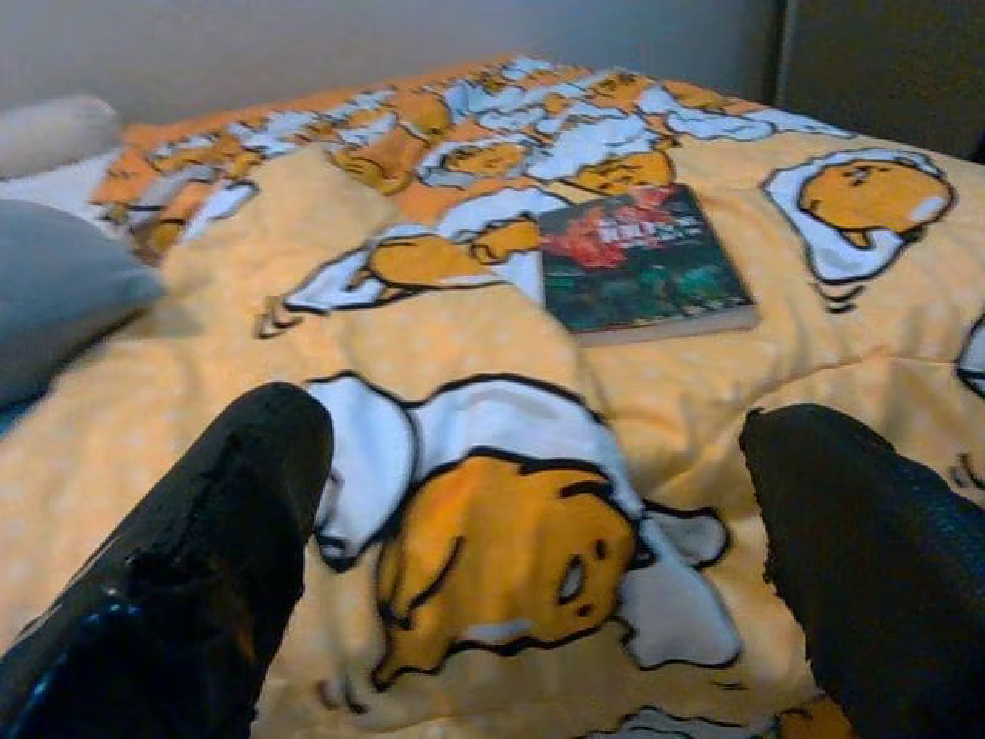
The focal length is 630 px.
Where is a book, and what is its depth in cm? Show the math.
Location: (637, 268)
Opposite edges: (543, 276), (725, 253)
Size in the image = √((725 − 543)² + (276 − 253)²) = 183 px
Actual size ≈ 13.7 cm
Distance = focal length × actual size ÷ size in the image = 630 × 13.7 ÷ 183 = 47.2 cm
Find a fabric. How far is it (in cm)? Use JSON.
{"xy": [531, 465], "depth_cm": 32.1}
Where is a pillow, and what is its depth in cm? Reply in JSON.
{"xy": [73, 280], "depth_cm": 41.7}
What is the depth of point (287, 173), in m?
0.58
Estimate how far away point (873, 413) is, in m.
0.38
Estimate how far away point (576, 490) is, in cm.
31.4
